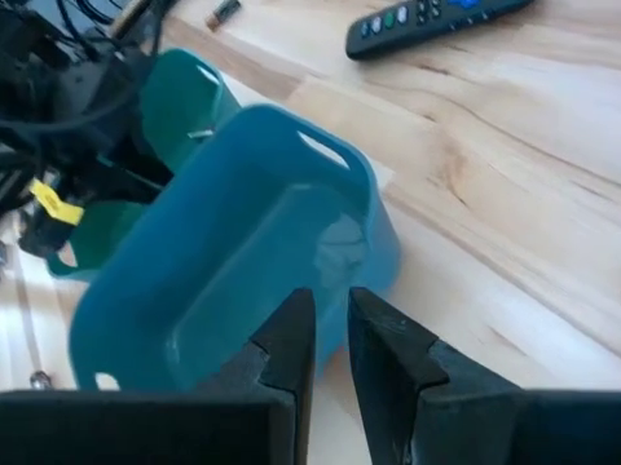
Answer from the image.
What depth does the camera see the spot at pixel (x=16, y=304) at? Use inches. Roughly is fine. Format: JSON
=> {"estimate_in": 20}
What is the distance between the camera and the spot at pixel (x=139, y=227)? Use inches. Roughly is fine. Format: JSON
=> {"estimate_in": 11}
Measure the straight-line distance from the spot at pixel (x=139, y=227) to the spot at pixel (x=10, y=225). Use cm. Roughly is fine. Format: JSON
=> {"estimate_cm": 48}
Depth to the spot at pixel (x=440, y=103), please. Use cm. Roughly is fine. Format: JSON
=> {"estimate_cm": 30}
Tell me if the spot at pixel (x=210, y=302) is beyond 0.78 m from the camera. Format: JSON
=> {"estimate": false}
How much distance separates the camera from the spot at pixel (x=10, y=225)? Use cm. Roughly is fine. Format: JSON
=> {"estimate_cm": 61}
